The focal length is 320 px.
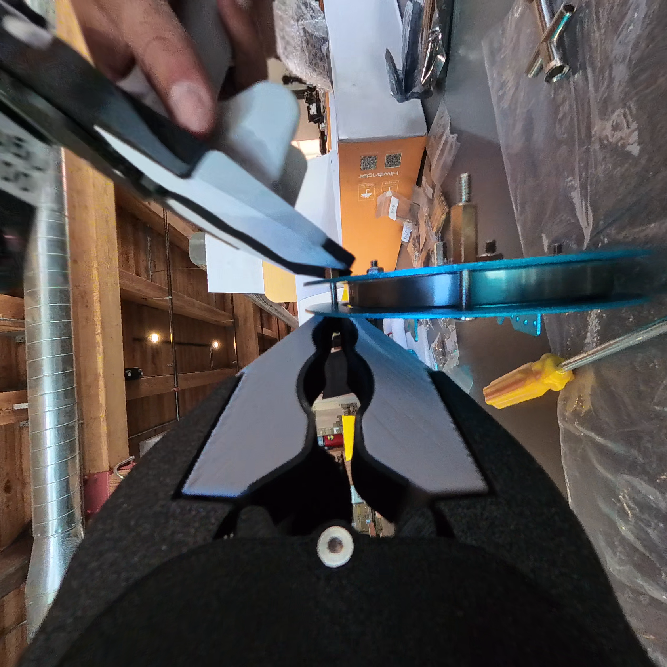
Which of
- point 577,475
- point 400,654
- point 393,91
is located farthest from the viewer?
point 393,91

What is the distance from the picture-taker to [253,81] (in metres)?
0.15

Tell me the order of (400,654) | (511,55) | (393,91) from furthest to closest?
(393,91) → (511,55) → (400,654)

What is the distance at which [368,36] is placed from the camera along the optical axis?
1.164ft

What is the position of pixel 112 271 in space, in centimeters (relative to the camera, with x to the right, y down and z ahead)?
(-196.4, -54.7, 292.0)

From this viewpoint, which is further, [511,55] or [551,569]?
[511,55]

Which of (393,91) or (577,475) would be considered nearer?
(577,475)

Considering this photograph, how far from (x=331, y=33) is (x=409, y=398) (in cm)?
44.1

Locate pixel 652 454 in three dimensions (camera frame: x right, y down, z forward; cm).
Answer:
(11.5, 4.4, 11.1)

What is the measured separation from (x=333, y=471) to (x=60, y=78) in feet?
0.52

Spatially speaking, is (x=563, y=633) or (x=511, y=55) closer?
(x=563, y=633)

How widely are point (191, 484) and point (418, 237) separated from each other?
1.160 ft

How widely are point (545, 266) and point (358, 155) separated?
11.21 inches

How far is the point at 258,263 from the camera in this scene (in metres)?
1.35

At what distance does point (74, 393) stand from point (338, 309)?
3.02 metres

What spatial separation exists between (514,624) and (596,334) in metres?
0.13

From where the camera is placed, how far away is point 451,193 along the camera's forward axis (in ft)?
0.88

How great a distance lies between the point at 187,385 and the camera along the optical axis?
4876 millimetres

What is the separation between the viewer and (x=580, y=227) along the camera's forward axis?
5.33 inches

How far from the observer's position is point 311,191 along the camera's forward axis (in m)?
0.78

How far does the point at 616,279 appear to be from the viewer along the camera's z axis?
11.9cm

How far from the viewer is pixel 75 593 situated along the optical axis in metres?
0.05

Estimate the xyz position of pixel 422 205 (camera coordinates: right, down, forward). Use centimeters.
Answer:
(9.3, -13.2, 33.1)
